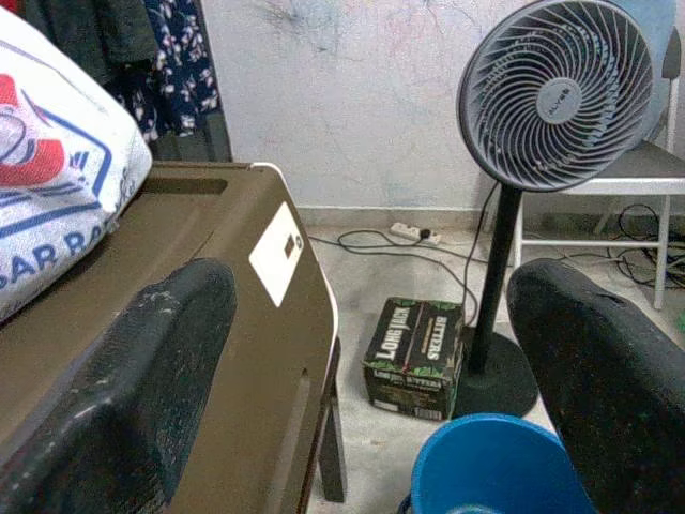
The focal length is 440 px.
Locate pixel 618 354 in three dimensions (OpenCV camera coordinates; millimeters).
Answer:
(41, 14, 65)

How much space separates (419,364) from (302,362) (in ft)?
1.860

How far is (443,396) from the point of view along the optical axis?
884 millimetres

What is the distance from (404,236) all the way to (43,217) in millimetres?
1287

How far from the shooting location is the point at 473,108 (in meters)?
0.606

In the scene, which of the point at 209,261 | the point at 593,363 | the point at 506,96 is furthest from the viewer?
the point at 506,96

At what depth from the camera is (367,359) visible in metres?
0.924

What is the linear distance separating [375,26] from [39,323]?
123.5 centimetres

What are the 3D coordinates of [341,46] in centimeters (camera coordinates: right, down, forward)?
(-0.9, -62.4, 127.2)

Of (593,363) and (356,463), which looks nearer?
(593,363)

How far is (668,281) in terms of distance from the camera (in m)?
1.276

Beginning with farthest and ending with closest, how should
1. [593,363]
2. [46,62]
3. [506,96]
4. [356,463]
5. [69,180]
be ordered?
1. [356,463]
2. [506,96]
3. [46,62]
4. [69,180]
5. [593,363]

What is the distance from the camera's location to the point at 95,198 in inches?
11.09

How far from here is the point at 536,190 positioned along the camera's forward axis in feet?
2.087

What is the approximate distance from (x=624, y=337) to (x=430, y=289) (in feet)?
4.052

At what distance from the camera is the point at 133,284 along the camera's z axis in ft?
0.932

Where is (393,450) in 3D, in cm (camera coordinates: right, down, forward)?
(9.9, 39.5, 89.9)

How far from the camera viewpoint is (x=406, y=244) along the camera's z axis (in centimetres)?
145.5

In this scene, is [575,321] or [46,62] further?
[46,62]

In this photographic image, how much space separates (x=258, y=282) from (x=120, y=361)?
0.267 m

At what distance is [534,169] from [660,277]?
831 millimetres

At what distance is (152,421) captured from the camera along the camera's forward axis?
0.063m

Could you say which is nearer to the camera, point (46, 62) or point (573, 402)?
point (573, 402)
